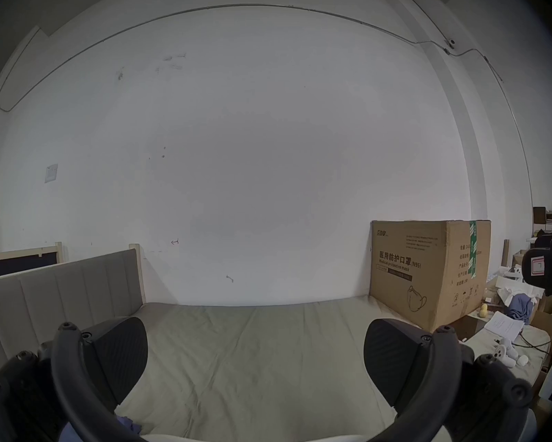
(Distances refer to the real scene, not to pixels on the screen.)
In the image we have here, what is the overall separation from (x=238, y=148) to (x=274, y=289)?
2.910 ft

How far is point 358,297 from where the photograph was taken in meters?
1.154

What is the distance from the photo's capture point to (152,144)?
1.053 metres

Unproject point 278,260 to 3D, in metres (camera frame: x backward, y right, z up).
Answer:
(-1.143, 0.015, -0.236)

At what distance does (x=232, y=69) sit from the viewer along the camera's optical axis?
1121mm

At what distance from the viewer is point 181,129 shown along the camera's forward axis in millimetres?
1078

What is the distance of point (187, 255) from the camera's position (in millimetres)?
1078

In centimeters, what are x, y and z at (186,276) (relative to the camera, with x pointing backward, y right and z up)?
(-107.3, -53.8, -33.6)

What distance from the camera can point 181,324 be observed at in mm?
798

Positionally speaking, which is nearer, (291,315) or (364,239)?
(291,315)

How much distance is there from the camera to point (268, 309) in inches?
41.22

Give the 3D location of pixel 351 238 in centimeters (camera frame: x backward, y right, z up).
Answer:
(-120.1, 48.4, -11.2)

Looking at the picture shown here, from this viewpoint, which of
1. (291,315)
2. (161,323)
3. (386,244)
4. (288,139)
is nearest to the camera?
(161,323)

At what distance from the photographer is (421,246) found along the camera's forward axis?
0.761 metres

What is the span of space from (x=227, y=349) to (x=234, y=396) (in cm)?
25.1

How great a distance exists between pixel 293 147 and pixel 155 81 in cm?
119.1

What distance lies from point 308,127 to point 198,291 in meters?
1.246

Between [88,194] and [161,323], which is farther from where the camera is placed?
[88,194]

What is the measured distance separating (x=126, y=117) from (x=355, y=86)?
1.749 metres

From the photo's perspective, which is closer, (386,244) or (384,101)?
(386,244)

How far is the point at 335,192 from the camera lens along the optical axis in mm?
1190

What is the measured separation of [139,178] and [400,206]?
180.4 cm

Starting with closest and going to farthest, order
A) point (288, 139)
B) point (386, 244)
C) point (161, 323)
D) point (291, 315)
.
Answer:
point (161, 323) → point (291, 315) → point (386, 244) → point (288, 139)
